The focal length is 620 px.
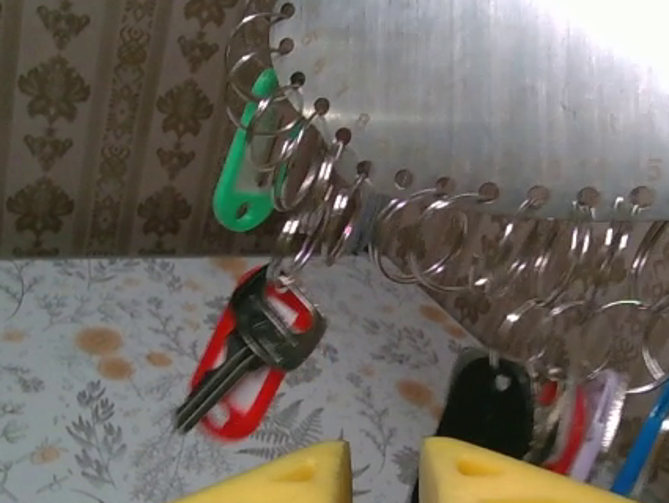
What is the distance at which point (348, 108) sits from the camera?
0.454 ft

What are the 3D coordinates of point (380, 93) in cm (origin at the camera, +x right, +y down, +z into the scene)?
(1.0, -3.5, 13.5)

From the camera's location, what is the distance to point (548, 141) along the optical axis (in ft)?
0.39

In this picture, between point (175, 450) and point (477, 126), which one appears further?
point (175, 450)

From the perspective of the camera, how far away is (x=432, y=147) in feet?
0.43

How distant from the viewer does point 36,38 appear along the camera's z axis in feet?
2.06

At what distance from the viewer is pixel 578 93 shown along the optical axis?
11.6 cm

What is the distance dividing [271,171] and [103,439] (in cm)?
38.9

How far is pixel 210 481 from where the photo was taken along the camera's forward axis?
463 mm

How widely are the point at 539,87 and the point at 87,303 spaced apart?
0.57 meters

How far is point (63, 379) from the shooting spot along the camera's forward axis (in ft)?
1.69

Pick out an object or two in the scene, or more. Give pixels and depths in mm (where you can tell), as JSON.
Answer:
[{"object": "red tag", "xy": [243, 421], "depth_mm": 145}, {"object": "green tag", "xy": [246, 178], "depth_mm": 158}, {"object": "black tag", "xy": [488, 407]}]

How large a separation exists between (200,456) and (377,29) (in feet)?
1.36

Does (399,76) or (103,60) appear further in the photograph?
(103,60)

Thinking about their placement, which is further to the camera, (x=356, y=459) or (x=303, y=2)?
(x=356, y=459)

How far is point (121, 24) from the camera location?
0.66 m

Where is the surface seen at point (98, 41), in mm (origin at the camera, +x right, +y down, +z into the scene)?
(-247, -220, 656)

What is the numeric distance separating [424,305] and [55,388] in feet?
1.50
